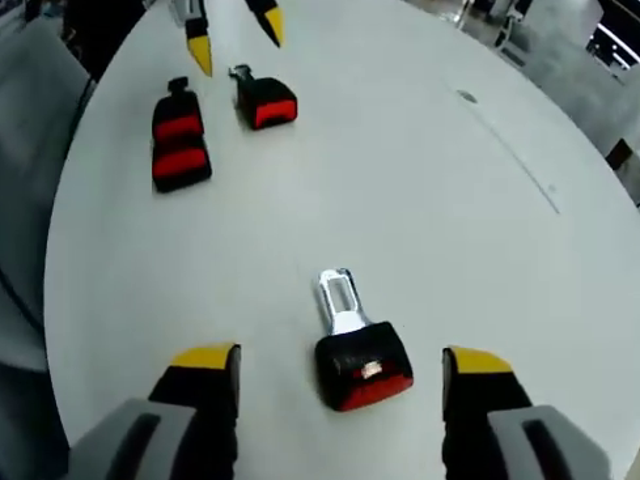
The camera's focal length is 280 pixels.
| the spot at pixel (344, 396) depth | 13 centimetres |
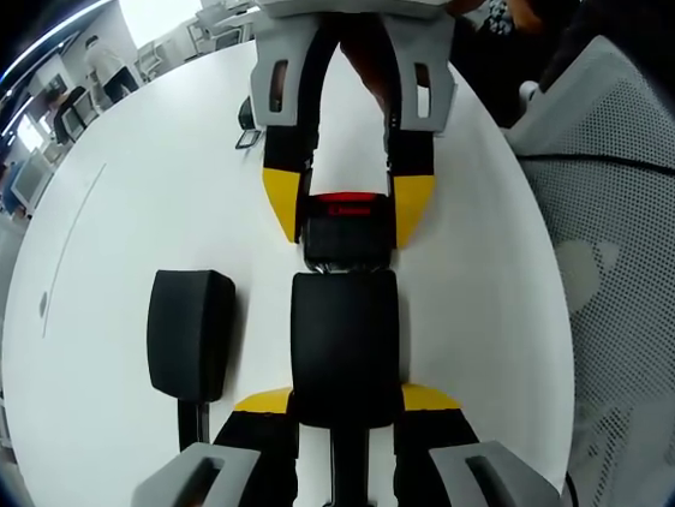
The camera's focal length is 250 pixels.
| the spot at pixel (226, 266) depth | 15 centimetres |
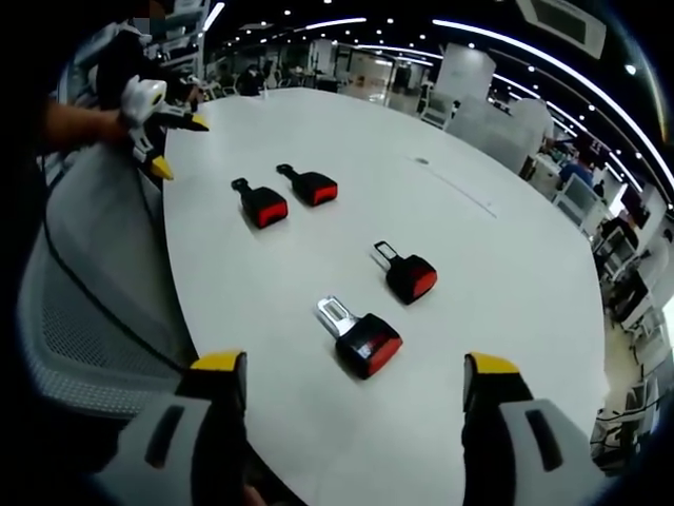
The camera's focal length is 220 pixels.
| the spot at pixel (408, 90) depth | 394 centimetres |
